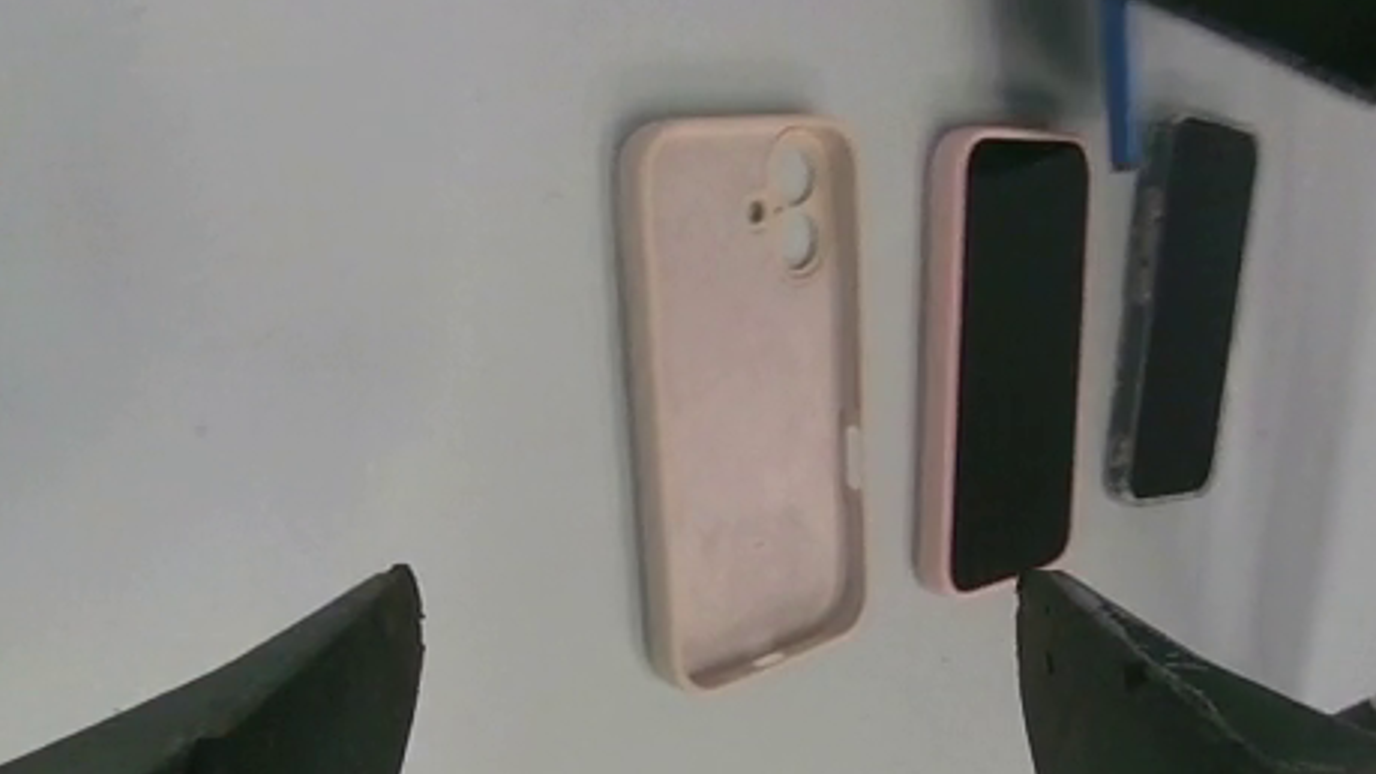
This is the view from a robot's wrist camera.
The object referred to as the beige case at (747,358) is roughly 15 centimeters long.
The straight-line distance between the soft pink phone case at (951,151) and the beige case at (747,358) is 10 centimeters.
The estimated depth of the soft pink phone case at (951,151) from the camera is 35 centimeters.
